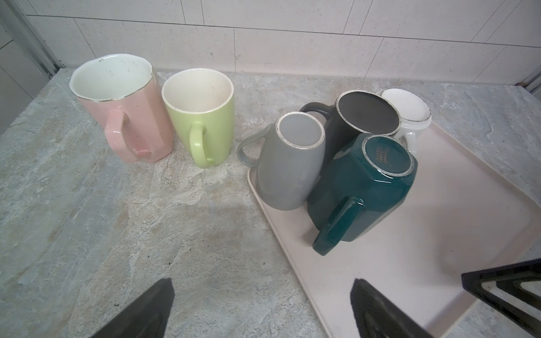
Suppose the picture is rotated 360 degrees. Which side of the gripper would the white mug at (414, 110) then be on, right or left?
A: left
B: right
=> B
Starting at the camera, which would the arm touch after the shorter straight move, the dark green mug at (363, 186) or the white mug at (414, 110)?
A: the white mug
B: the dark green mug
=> B
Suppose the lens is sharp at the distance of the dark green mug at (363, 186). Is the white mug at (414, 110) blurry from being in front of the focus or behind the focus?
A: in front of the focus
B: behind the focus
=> B
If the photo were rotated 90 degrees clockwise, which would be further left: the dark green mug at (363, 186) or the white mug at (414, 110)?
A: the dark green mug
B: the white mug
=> A
